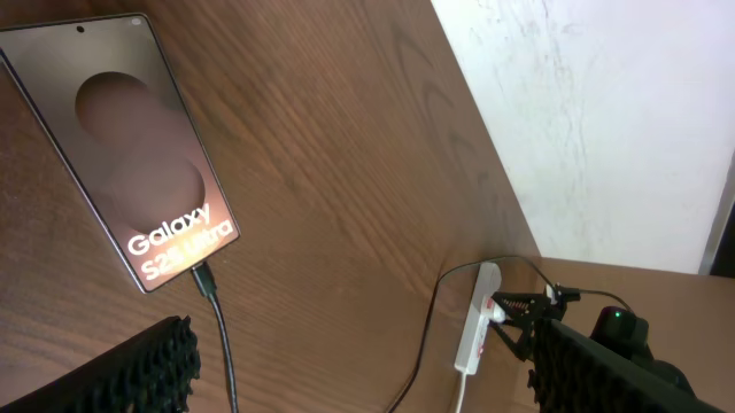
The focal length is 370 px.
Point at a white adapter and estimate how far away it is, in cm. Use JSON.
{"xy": [486, 311], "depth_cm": 66.6}
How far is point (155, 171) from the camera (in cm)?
23.9
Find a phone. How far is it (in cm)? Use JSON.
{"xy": [87, 64], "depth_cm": 20.7}
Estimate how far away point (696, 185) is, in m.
0.655
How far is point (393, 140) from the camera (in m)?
0.463
